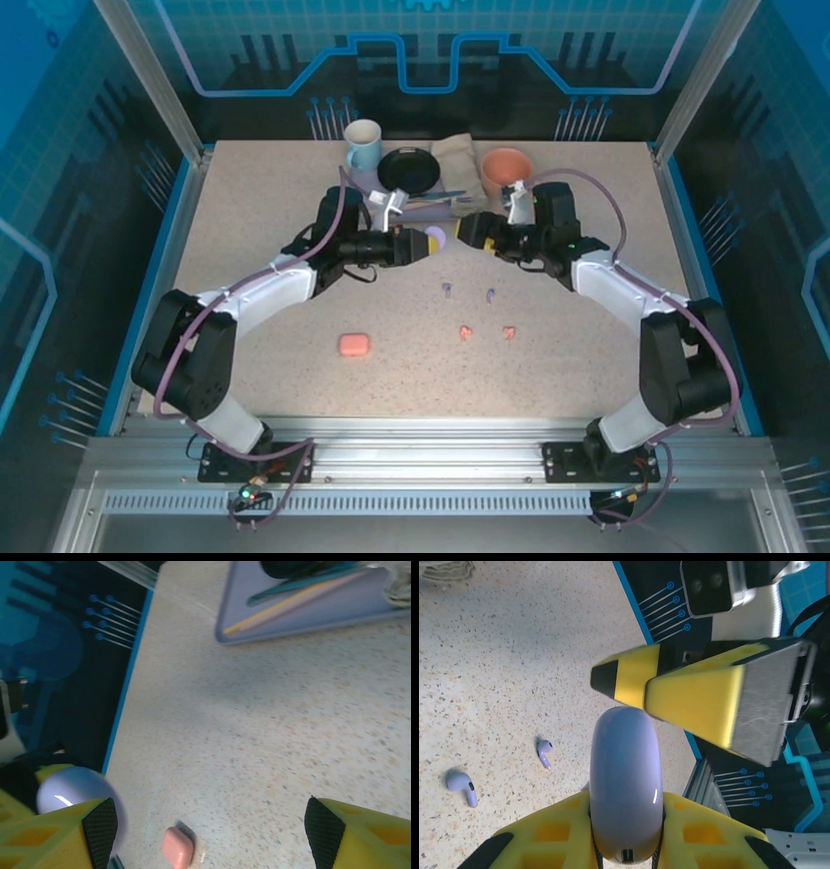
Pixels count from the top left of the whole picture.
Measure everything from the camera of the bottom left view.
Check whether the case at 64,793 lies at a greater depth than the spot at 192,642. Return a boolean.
False
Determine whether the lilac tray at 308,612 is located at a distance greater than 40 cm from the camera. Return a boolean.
False
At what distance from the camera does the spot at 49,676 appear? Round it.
64 cm.
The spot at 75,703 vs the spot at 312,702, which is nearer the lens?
The spot at 312,702.
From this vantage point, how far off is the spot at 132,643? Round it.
75 cm.
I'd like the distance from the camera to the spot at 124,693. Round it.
74 cm.
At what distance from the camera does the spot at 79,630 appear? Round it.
67 cm.
